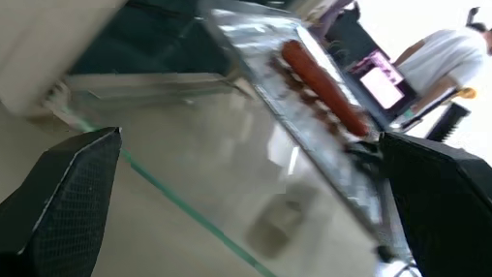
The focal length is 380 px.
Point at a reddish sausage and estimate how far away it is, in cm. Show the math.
Location: (295, 55)
Endpoints: (286, 44), (364, 134)
Size in pixels = √((364 - 286)² + (134 - 44)²) = 119 px
Physical size ≈ 8.6 cm
Distance = focal length · physical size / size in pixels = 380 · 8.6 / 119 = 27.5 cm
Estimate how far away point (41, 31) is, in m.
0.16
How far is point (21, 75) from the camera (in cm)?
16.9
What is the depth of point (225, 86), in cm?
40.2
